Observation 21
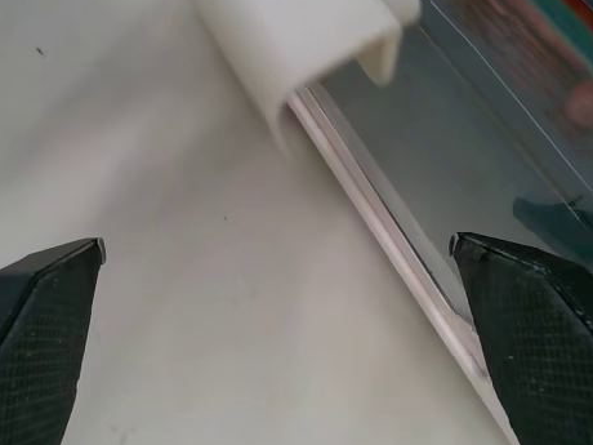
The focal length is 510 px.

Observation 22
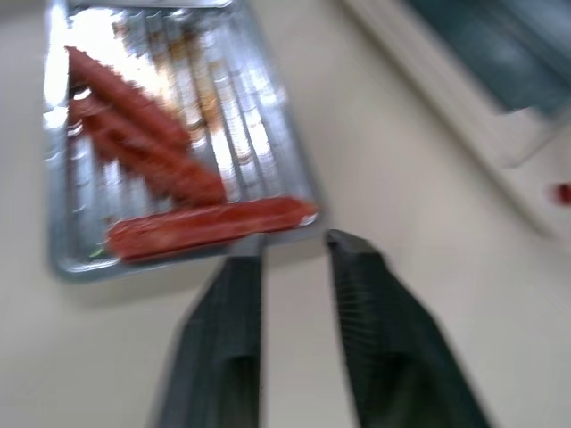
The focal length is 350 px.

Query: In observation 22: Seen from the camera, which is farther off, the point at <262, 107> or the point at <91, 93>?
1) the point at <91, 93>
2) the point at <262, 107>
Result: 2) the point at <262, 107>
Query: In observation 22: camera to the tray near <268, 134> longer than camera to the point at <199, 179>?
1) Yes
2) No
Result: 1) Yes
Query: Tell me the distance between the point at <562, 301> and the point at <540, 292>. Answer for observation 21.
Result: 0.5 cm.
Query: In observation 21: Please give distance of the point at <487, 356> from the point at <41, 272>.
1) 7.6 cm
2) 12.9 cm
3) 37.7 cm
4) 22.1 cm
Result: 1) 7.6 cm
